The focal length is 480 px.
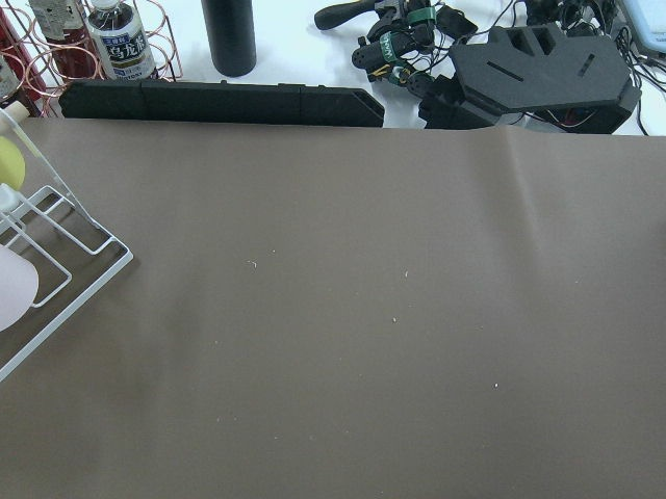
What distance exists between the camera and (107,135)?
0.580m

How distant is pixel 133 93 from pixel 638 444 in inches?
25.72

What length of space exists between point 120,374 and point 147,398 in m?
0.036

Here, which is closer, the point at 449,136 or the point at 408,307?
the point at 408,307

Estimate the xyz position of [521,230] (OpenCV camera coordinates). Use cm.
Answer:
(22.0, -2.6, 56.5)

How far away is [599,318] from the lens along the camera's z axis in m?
0.523

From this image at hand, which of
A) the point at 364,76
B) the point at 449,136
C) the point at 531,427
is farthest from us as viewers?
the point at 364,76

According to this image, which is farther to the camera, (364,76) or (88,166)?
(364,76)

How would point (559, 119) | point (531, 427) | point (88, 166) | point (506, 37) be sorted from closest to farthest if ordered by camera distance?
point (531, 427) → point (88, 166) → point (506, 37) → point (559, 119)

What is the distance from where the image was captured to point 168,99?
572mm

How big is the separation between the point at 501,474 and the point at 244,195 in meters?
0.390

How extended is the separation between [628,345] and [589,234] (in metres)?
0.134

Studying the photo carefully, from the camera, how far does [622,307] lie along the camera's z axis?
53.0 centimetres

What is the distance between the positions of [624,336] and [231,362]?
16.26 inches

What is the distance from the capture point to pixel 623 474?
45.3 centimetres

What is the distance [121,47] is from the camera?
569 mm

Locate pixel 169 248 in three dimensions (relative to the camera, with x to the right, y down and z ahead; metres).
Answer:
(-0.177, -0.004, 0.521)

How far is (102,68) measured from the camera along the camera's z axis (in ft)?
2.065

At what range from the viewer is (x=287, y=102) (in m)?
0.581

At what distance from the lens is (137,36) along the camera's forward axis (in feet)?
1.874

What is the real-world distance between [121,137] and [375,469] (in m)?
0.467

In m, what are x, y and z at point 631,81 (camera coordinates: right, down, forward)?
(0.413, -0.237, 0.669)

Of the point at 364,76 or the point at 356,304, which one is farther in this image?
the point at 364,76
